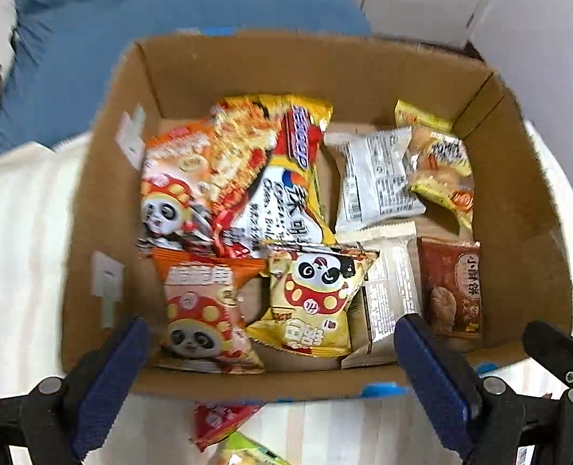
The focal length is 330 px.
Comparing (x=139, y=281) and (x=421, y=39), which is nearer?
(x=139, y=281)

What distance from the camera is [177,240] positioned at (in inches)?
8.47

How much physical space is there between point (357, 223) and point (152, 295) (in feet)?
0.499

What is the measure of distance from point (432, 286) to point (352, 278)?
0.216ft

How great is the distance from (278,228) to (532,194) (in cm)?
17.4

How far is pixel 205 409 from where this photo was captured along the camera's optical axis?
0.650ft

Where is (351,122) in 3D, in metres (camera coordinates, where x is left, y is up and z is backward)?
(-0.059, 0.098, -0.286)

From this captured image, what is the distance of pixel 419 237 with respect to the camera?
0.758 ft

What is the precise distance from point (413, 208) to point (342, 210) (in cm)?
5.2

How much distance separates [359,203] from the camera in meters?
0.232

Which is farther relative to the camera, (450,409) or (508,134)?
(508,134)

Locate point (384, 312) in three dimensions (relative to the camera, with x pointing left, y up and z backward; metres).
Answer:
(-0.062, -0.050, -0.201)

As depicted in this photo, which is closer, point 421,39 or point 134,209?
point 134,209

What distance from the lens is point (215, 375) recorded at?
178 millimetres

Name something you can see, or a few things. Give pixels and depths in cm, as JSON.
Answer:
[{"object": "cardboard box", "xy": [522, 202], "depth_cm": 18.6}, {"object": "brown pastry pack", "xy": [452, 288], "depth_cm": 21.4}, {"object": "orange panda bag", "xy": [203, 321], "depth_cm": 18.6}, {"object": "yellow panda bag", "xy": [317, 294], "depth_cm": 19.8}, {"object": "blue sheet", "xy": [171, 2], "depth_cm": 78.1}, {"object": "yellow noodle pack", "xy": [273, 175], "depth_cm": 22.5}]

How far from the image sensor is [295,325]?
19.9 centimetres

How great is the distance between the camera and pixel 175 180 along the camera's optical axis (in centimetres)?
22.4

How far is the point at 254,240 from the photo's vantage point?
0.700 ft
